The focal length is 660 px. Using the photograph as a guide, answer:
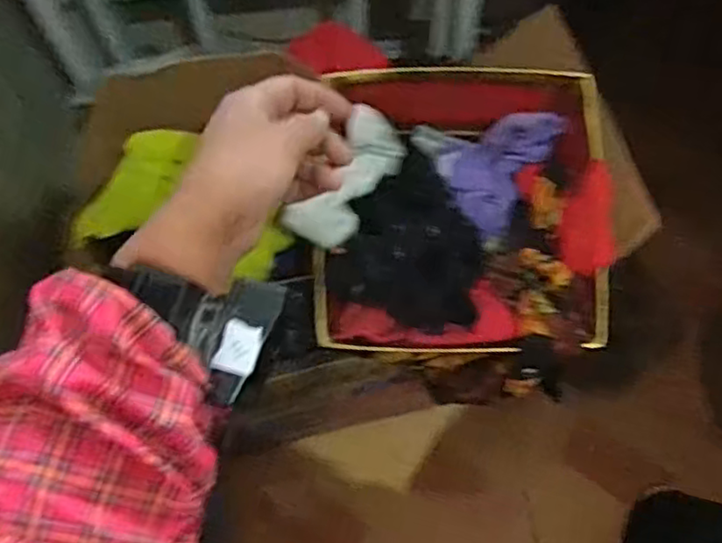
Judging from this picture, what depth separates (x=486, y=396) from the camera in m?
0.581

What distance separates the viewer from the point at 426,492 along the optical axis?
0.962 meters

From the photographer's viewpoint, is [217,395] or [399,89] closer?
[217,395]

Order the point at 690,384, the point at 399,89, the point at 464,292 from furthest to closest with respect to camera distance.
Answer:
1. the point at 690,384
2. the point at 399,89
3. the point at 464,292

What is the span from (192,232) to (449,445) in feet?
2.366

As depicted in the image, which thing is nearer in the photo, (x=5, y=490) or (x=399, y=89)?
(x=5, y=490)

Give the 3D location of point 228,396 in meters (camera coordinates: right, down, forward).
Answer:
(-0.068, 0.067, 0.348)

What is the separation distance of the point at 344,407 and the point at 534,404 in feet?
1.018

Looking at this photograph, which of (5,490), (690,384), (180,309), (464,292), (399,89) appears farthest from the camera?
(690,384)

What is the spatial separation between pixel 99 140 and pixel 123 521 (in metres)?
0.535

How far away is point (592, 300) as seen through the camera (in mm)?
524

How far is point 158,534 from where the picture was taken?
1.061ft

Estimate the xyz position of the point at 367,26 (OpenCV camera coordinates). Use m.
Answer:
(0.015, -0.360, 1.015)

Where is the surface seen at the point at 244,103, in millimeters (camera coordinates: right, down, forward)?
(-68, -100, 415)

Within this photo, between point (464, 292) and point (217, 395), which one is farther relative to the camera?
point (464, 292)

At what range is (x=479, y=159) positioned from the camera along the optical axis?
589mm

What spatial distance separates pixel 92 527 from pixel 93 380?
6.8 centimetres

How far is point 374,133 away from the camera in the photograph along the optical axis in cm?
58.7

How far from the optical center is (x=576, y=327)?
522mm

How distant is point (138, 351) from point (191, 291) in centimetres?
4.4

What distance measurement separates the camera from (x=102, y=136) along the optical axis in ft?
2.448

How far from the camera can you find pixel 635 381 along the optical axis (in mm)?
926

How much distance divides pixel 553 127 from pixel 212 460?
15.96 inches
